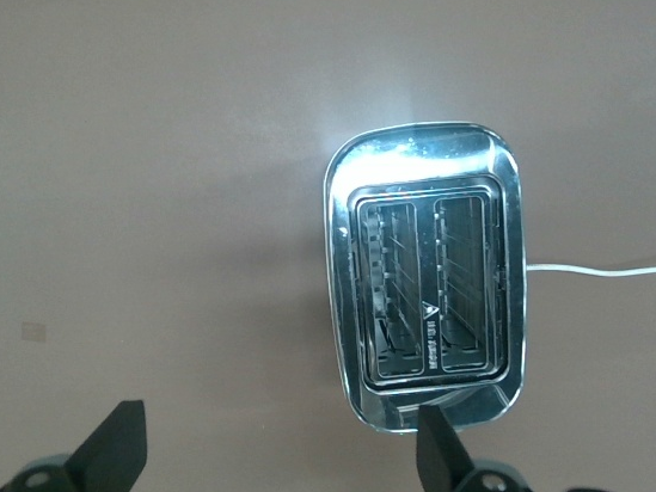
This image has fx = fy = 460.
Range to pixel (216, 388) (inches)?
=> About 22.3 in
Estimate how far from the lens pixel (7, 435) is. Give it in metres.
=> About 0.565 m
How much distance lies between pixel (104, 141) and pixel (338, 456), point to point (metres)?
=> About 0.475 m
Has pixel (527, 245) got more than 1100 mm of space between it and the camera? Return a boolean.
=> False
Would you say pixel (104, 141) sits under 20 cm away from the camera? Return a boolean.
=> False
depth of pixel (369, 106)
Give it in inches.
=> About 20.6 in
